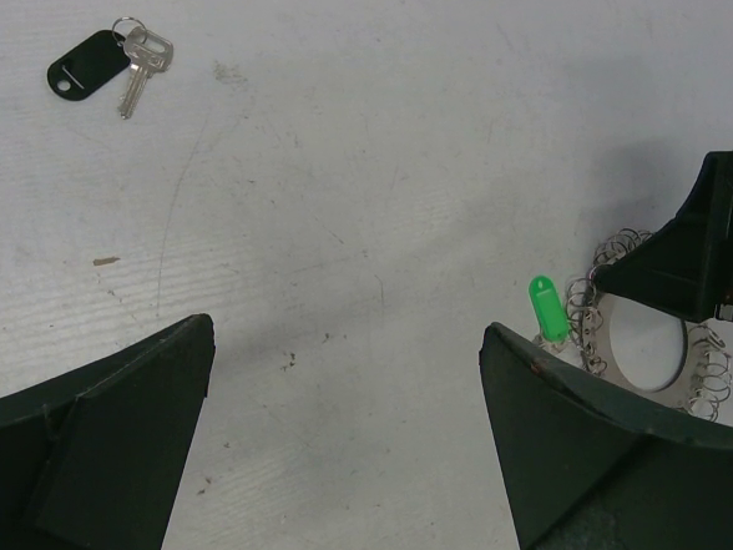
viewer distance to the table at (364,156) ... 12.5 inches.
pixel (446,178) vs pixel (525,363) nearer ... Pixel (525,363).
the black tag at (85,64) depth beyond pixel (72,483) ... 7.2 inches.
more remote of pixel (283,238) and pixel (719,80) ... Pixel (719,80).
the black tag at (85,64) ↔ the table at (364,156) distance ... 6.5 inches.
depth at pixel (598,90) ... 16.0 inches.
pixel (76,258) camera depth ... 9.8 inches.
